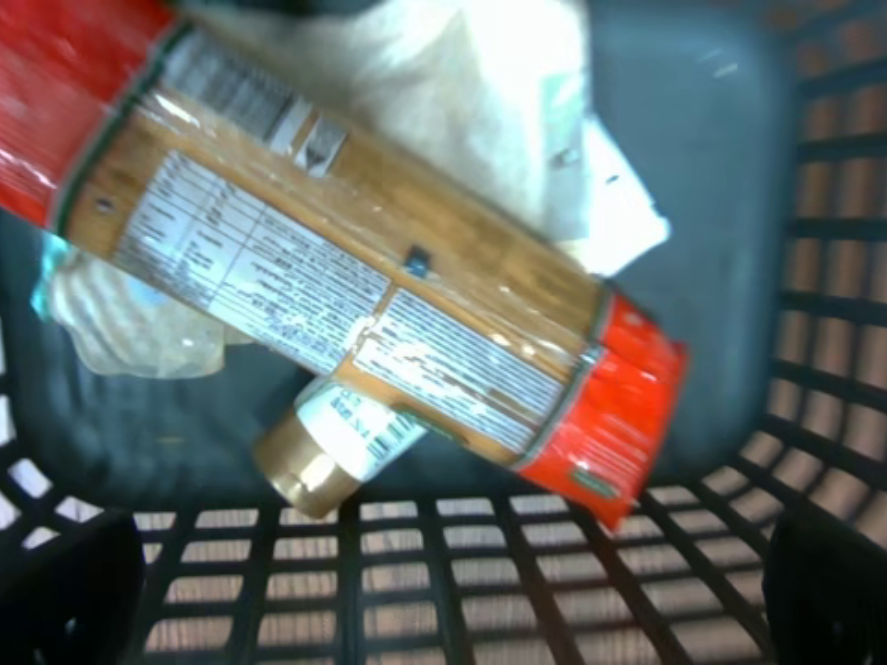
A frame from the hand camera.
If the gripper moves 3 in in the direction it points, is it still short of the small bottle seen at [335, 444], or not? Answer yes or no.

yes

distance camera the packet seen at [352, 278]
(in inches) Leave out the unit.

7.8

need to line up on the packet seen at [352, 278], how much each way
(in inches)

left 1.2; up 0.1

how far till the fingertips are even with the white bag seen at [461, 84]
(in inches) Leave out the unit.

7.6

how much to nudge the hand left or right for the white bag seen at [461, 84]
(in inches)

right 0.3

am I lined up on the small bottle seen at [335, 444] to within 2 in
Answer yes or no.

no

